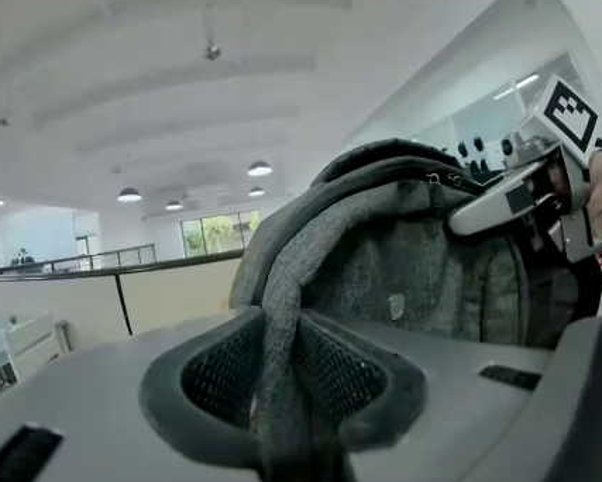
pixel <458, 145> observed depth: 3.03 m
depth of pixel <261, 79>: 3.01 m
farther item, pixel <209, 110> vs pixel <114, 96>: pixel <209, 110>
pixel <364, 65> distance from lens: 2.02 m
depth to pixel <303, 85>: 3.41 m
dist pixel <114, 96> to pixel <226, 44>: 2.16 m
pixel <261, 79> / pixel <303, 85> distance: 0.87 m
